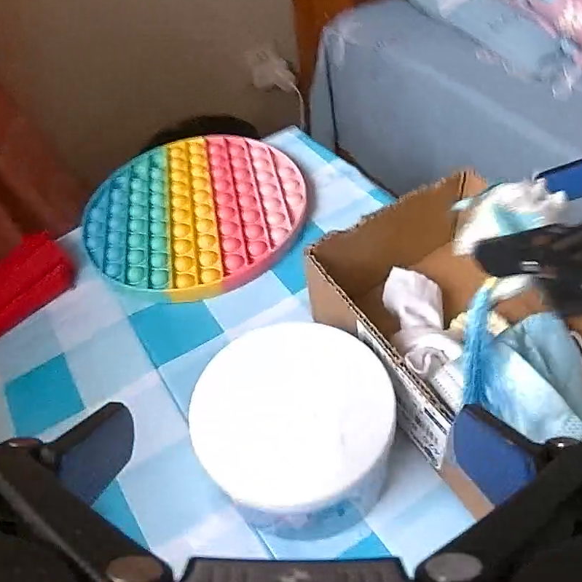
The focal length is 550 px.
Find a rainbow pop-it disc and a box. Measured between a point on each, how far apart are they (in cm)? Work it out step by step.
Rainbow pop-it disc: at (194, 219), depth: about 44.1 cm
Box: at (344, 259), depth: about 33.6 cm
Gap across the image: about 12.0 cm
Depth gap = 44.1 - 33.6 = 10.5 cm
Straight-line distance = sqrt(gap across the image^2 + depth gap^2) = sqrt(12.0^2 + 10.5^2) = 15.9 cm
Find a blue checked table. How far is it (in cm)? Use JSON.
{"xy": [66, 376], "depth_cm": 36.2}
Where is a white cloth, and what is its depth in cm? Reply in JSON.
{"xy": [417, 303], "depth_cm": 32.1}
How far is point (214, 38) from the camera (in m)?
1.119
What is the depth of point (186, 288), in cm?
38.9
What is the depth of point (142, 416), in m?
0.336
